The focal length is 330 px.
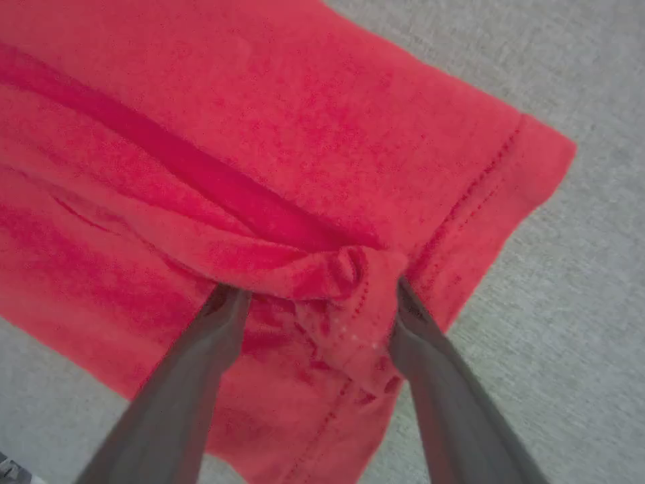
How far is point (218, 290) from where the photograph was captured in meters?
0.093

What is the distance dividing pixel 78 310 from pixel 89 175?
4.5 centimetres

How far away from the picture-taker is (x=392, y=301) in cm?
9.0

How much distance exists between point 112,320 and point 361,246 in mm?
85

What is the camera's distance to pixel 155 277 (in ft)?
0.347

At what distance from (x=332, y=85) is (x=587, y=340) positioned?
0.373ft

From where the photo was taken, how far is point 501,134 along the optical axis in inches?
3.90

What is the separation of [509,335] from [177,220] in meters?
0.110

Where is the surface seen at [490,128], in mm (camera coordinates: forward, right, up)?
(99, 49, 33)

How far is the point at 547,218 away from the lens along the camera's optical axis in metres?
0.108

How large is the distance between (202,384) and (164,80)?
8.8 cm

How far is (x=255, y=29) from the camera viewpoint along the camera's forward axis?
0.318 ft

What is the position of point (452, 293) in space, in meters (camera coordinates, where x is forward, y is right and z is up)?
(0.103, 0.039, -0.016)

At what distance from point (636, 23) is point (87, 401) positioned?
231 millimetres

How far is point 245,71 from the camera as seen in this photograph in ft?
0.326

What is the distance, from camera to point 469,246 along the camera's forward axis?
10.3cm

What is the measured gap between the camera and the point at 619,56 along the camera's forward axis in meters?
0.109

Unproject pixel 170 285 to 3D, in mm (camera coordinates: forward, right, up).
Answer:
(106, -50, -14)
